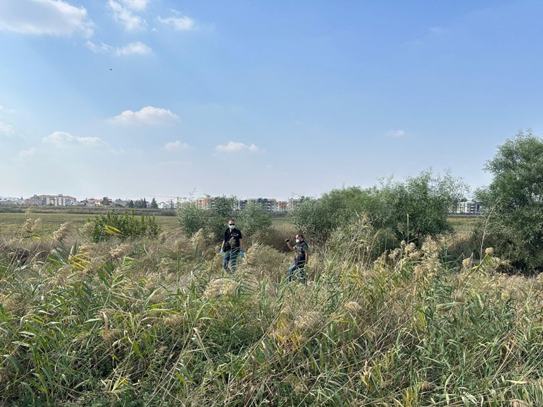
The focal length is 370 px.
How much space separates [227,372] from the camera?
10.6ft

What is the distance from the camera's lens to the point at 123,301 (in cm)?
371

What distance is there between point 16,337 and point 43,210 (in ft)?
157

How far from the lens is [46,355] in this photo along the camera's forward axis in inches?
123

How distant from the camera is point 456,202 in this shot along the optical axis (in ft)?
52.8

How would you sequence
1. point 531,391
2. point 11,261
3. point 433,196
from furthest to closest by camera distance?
point 433,196 > point 11,261 > point 531,391

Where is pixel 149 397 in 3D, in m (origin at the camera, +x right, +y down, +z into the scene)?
(-1.00, 1.60, 3.08)

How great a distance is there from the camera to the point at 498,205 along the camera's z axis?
13.9m

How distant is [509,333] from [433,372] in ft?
2.98

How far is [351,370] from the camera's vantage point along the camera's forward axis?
3.40m

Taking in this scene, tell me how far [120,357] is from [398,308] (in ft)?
9.28

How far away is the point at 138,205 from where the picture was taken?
57.3m

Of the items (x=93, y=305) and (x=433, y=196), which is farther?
(x=433, y=196)

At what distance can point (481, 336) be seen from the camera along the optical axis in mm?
3747

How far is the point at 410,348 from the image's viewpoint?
3.74 m

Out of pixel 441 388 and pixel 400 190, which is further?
pixel 400 190

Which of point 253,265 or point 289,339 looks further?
point 253,265

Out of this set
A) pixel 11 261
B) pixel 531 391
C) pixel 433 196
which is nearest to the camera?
pixel 531 391

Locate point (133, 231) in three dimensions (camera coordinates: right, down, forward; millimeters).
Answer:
(-5370, 1111, 14551)

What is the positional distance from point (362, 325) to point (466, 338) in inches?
41.3

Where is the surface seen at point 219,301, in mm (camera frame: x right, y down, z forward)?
(-523, 990, 3757)

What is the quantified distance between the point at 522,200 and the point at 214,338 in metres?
14.2

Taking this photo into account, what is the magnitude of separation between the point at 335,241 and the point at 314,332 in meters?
2.11
